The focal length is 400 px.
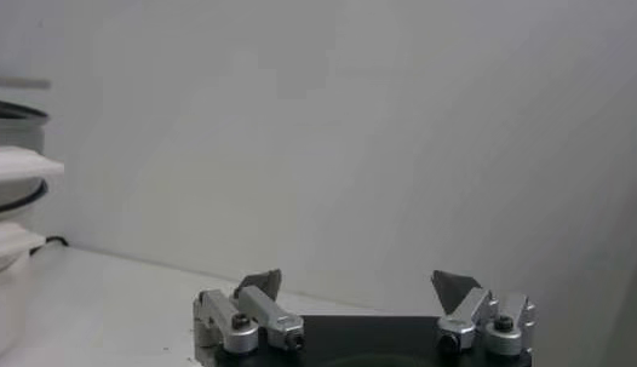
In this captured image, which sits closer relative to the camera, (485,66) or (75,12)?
(485,66)

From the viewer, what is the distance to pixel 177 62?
60.3 centimetres

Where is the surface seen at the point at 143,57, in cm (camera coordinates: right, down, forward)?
(-25.8, -18.6, 60.9)

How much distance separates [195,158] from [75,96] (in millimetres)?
208

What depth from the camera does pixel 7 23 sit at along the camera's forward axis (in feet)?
2.06

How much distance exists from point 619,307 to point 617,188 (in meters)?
0.18

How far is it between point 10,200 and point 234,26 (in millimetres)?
368

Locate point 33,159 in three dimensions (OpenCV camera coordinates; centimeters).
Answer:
(-21.9, -1.9, 31.9)

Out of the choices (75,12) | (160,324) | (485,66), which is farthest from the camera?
(75,12)

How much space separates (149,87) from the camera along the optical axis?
61.4 cm

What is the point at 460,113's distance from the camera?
0.56 metres

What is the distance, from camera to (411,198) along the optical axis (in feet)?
1.91

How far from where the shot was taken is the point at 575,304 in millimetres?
572

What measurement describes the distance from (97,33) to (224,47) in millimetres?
196

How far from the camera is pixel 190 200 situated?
0.63m

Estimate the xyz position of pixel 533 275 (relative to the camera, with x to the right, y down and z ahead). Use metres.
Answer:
(0.319, 0.136, 0.574)

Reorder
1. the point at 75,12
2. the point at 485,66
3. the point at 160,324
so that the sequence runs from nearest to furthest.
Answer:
the point at 160,324 → the point at 485,66 → the point at 75,12

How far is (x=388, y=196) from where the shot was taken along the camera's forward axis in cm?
58.6

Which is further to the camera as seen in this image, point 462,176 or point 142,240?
point 142,240

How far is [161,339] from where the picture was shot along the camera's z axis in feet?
1.44

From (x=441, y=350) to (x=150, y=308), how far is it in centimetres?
44.4

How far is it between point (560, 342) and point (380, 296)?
0.920 feet
